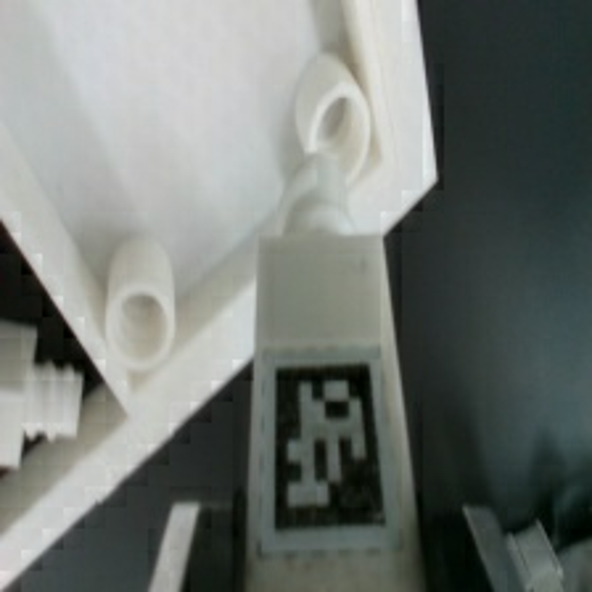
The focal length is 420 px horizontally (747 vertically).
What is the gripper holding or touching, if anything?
It appears to be holding a long white piece with a square-patterned marker on it.
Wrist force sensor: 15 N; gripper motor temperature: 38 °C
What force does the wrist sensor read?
15 N
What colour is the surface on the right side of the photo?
Dark grey, nearly black
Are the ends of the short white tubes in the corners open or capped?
The ends of the tubes are open.
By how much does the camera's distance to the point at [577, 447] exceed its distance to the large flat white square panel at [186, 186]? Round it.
0.22 m.
